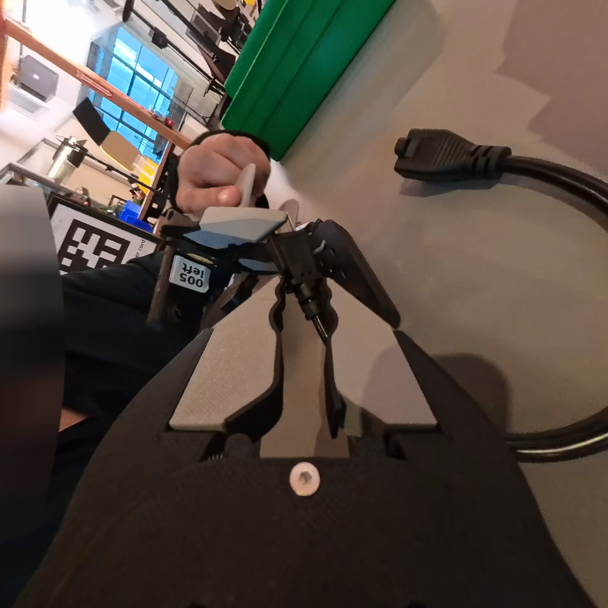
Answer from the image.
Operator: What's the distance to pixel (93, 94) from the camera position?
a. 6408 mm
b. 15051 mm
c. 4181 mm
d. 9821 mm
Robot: c
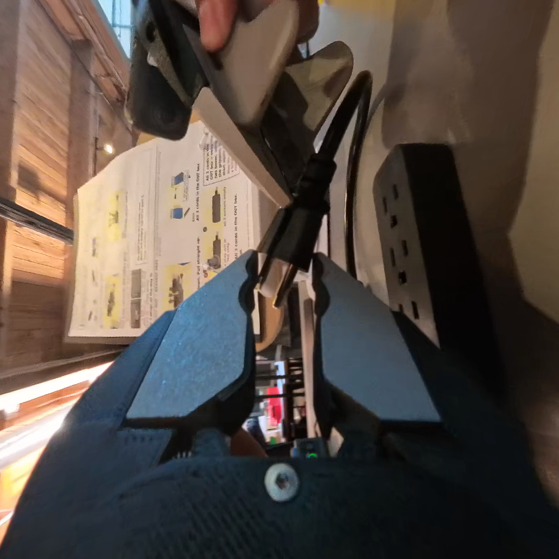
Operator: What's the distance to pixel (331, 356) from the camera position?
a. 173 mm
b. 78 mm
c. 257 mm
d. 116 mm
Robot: b
